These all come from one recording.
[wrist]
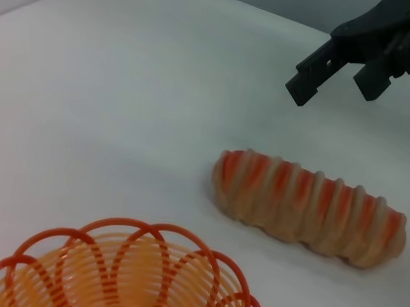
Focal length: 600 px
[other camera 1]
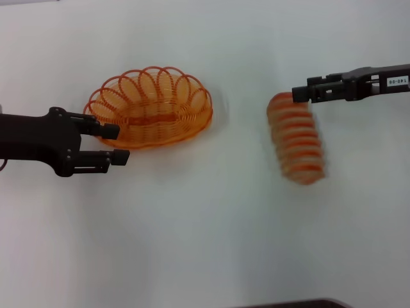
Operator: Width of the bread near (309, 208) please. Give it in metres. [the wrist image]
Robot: 0.053m
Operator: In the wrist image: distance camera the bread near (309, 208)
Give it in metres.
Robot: 0.401m
